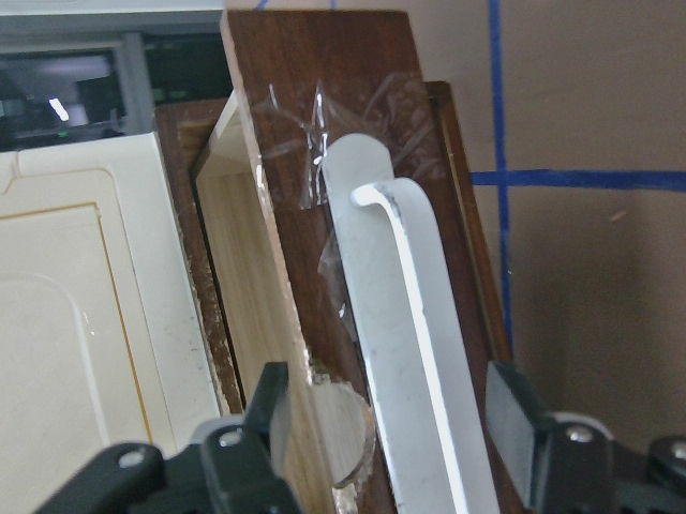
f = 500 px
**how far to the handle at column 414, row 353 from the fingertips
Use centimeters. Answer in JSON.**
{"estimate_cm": 1.2}

